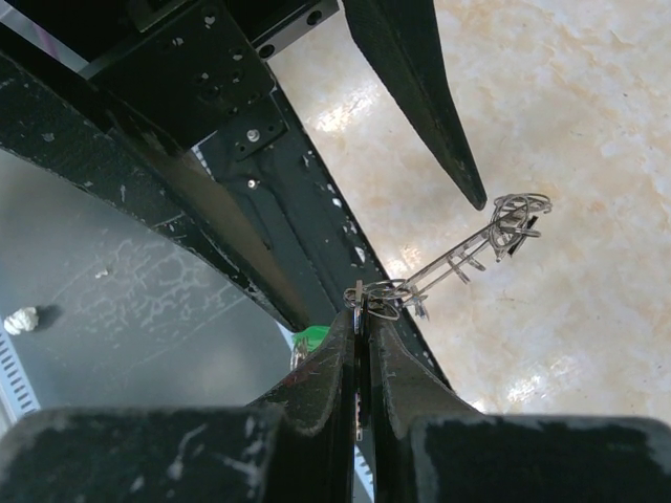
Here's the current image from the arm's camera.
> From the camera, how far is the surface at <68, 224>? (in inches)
23.3
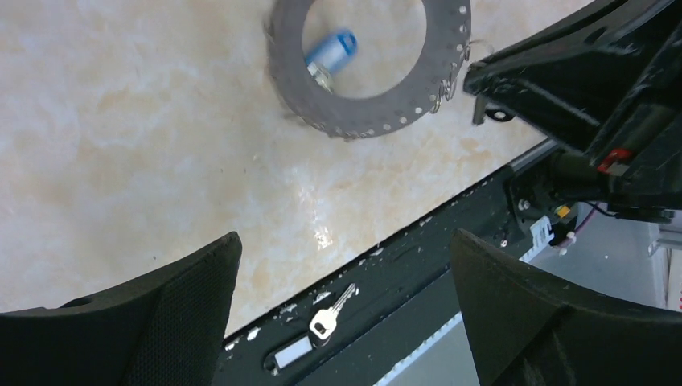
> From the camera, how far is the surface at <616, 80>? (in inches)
6.2
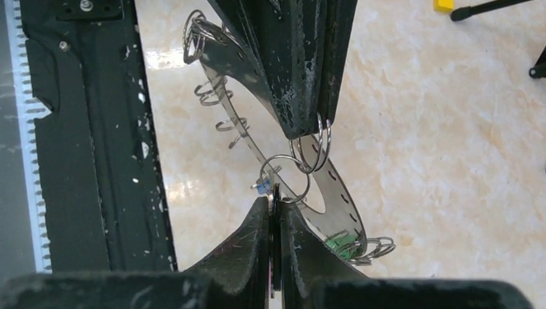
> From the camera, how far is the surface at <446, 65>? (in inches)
19.8
